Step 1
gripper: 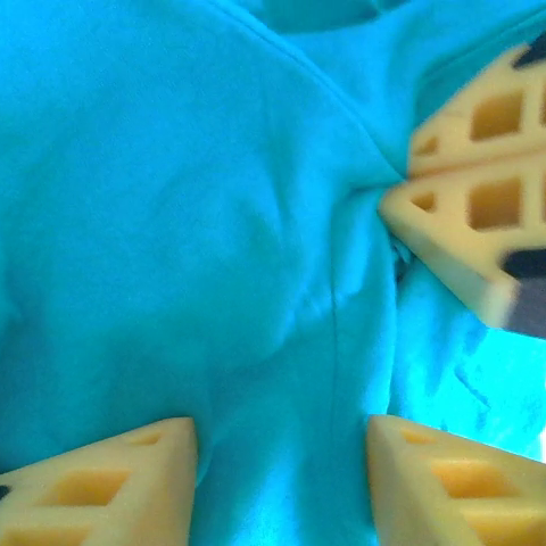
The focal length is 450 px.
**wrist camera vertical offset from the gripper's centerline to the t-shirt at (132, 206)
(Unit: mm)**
up 48

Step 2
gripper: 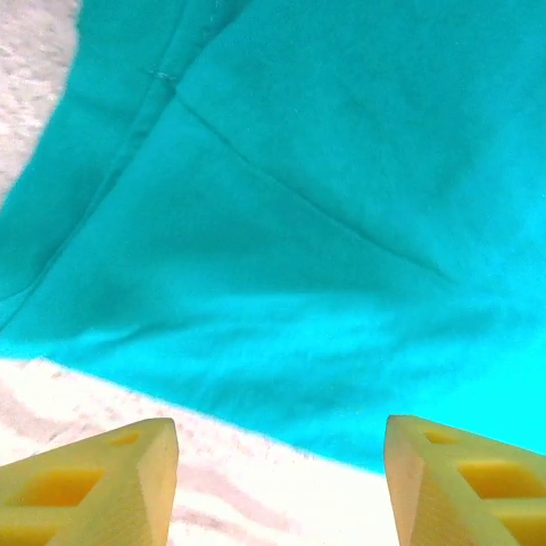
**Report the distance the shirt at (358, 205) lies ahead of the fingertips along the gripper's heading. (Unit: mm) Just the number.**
31

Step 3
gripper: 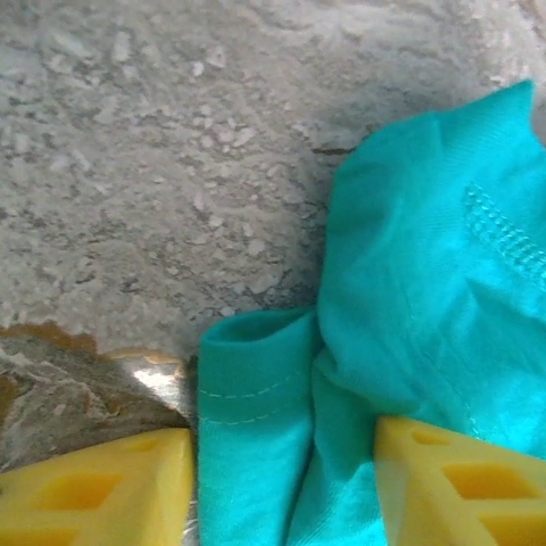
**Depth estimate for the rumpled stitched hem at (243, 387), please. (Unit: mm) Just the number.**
79

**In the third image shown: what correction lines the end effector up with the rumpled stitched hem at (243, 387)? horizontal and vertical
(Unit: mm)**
left 6, up 19

